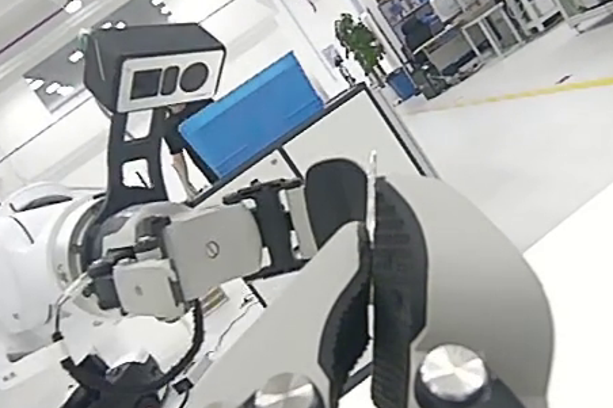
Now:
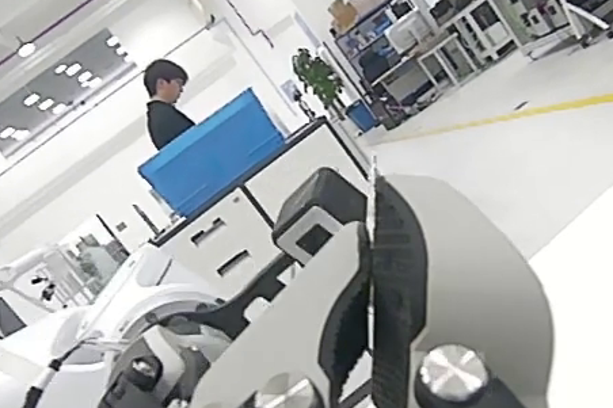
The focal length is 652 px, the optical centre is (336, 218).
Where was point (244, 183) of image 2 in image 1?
[282, 146]
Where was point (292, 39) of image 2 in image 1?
[335, 4]
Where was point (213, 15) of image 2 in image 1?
out of view
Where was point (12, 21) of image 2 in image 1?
out of view
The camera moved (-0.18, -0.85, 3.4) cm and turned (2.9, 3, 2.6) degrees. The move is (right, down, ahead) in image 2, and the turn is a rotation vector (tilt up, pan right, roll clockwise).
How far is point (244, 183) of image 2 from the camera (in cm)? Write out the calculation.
In image 1: (282, 146)
Lens distortion: small
With the camera's turn undone = (282, 146) rotated by (-2.9, -3, -2.6) degrees = (245, 182)
Disparity in x = 245 - 244 = 1 px, too small to triangulate
Depth by eye ~ 243.6 cm
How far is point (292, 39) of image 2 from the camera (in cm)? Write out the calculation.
In image 1: (335, 4)
Lens distortion: small
With the camera's turn undone = (335, 4) rotated by (-2.9, -3, -2.6) degrees = (292, 41)
Disparity in y = 41 - 39 = 2 px, too small to triangulate
Depth by eye ~ 683.2 cm
